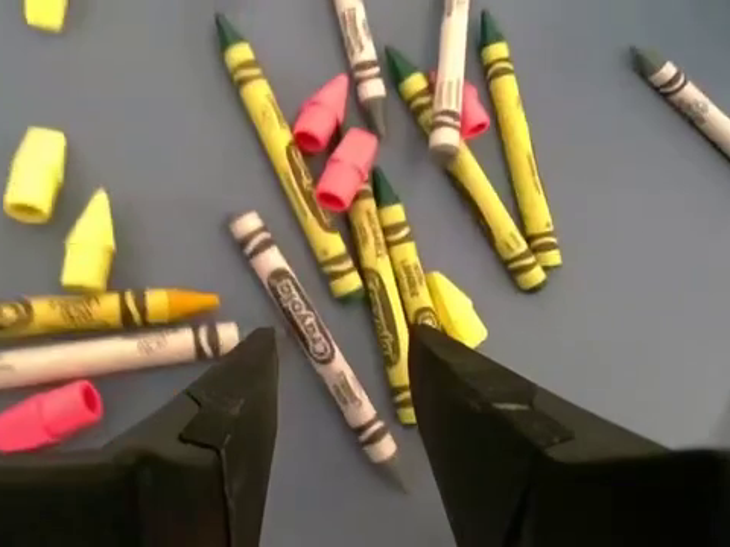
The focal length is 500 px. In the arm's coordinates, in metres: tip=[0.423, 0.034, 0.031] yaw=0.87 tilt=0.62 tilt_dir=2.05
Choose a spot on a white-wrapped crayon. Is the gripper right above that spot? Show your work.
White-wrapped crayon: at (311, 335)
Going straight down, the gripper lands at: (307, 362)
Error right in the image ≈ 0.001 m
Error up in the image ≈ 0.007 m
Image right, in the arm's axes = (cos(yaw), sin(yaw)) = (cos(0.87), sin(0.87)) = (0.645, 0.764)
Image up, in the arm's axes = (-sin(yaw), cos(yaw)) = (-0.764, 0.645)
Move = error right × image right + error up × image up = 0.001 × (0.645, 0.764) + 0.007 × (-0.764, 0.645) = (-0.005, 0.005) m
Target = tip + move = (0.423, 0.034) + (-0.005, 0.005) = (0.418, 0.039) m
Length of the move = √((-0.005)² + 0.005²) = 0.007 m
Lined up (within 0.02 m)? 0.007 < 0.02, so yes
